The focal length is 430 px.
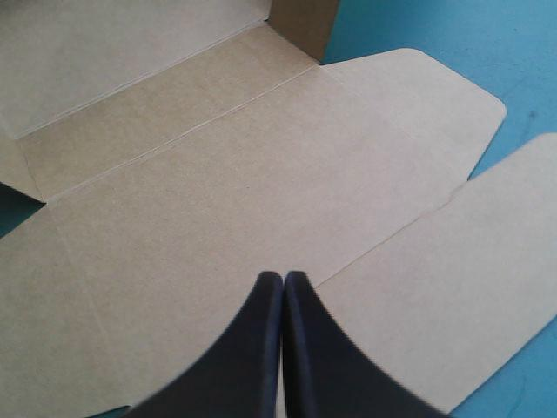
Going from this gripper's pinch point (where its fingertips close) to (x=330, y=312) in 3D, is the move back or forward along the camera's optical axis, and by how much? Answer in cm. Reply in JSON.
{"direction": "forward", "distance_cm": 14.7}

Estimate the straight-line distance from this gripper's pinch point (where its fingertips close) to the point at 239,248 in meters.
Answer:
0.182

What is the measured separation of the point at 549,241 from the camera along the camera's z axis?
29.7cm

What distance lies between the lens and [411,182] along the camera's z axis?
0.336m

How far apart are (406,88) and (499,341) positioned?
0.798 ft

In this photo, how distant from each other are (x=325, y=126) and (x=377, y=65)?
10.8cm

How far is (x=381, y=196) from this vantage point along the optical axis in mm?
328

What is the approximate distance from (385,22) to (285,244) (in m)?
0.319

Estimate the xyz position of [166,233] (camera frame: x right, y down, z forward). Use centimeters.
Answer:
(-8.0, 3.3, 31.2)

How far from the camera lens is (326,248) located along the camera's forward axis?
0.299 m

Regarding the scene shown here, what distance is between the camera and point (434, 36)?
1.541ft

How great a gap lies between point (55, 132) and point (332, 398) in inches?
15.44

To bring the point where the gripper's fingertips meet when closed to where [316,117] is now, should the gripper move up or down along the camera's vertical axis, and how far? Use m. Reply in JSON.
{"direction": "up", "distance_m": 0.096}

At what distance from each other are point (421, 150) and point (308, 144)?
0.094 meters

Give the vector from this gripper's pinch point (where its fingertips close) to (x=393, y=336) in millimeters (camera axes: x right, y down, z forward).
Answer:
(68, 56, 137)

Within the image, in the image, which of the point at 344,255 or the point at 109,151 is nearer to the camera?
the point at 344,255

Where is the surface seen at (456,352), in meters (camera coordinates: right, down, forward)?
(0.104, 0.095, 0.252)

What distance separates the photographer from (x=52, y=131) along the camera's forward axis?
38.9 cm

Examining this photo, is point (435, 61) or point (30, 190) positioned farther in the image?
point (435, 61)

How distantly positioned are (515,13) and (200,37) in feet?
1.172

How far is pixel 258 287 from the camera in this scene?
0.347ft

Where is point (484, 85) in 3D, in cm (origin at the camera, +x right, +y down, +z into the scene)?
(19.6, -9.8, 41.1)

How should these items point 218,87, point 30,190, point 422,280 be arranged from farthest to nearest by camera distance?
point 218,87 > point 30,190 > point 422,280

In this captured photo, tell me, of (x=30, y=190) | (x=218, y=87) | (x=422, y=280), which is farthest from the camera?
(x=218, y=87)

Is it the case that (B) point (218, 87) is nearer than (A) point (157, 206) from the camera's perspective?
No

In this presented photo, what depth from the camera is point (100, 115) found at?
400 millimetres

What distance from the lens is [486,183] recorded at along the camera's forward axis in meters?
0.333
